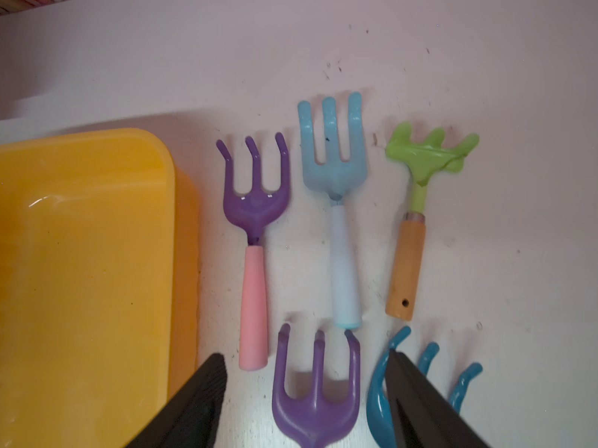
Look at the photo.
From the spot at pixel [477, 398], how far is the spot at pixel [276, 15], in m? 0.435
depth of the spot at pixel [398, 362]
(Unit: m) 0.084
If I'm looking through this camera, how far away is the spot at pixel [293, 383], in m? 0.231
